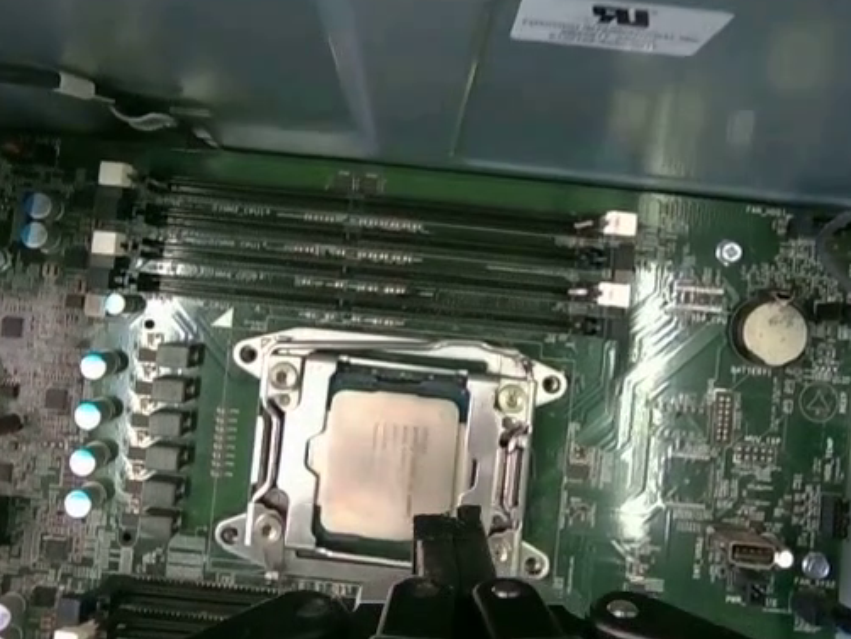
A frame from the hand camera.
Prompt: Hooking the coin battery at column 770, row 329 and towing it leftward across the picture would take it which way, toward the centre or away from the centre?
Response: toward the centre

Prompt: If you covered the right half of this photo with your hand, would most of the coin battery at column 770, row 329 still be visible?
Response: no

